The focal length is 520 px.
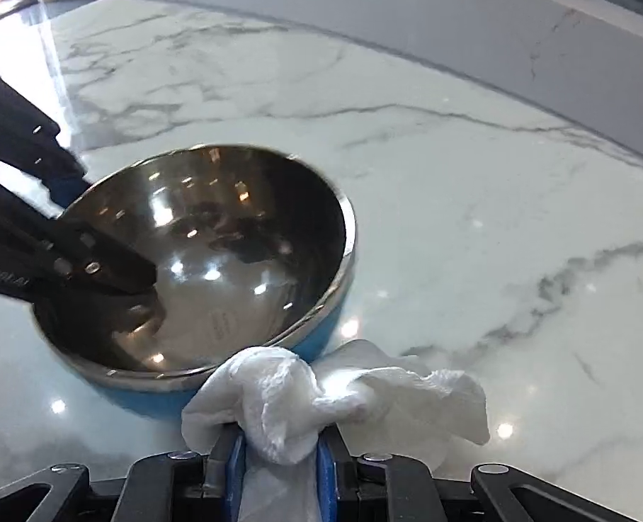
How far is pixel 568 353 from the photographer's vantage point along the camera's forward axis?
253 millimetres

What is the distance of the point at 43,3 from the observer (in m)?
2.256

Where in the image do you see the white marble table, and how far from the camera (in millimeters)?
(532, 227), 325 millimeters

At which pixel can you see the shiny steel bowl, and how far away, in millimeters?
(213,255), 230 millimeters

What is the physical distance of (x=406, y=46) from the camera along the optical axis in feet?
4.845

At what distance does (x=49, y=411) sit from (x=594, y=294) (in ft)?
0.991

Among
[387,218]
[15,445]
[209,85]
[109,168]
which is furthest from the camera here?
[209,85]

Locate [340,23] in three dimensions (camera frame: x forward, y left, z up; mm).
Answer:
(1576, -70, 761)

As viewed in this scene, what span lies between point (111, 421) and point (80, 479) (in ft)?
0.509

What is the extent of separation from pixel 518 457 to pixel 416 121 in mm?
285

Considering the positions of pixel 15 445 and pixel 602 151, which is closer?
pixel 15 445

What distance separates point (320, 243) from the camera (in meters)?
0.195

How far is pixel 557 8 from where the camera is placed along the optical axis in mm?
1128

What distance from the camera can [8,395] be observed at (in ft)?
0.735

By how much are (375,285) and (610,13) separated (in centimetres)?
131.9

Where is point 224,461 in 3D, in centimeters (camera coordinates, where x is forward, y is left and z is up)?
(9.9, 1.9, -4.0)

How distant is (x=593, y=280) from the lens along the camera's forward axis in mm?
292

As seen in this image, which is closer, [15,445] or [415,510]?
[415,510]

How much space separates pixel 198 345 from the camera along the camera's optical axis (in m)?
0.218
